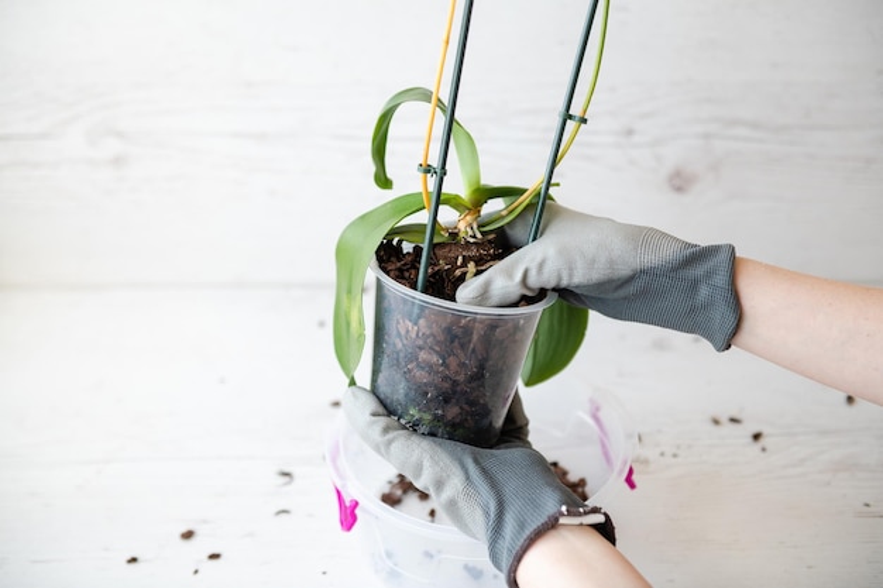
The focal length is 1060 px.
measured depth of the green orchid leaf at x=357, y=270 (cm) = 68.7
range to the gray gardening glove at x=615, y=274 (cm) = 70.9
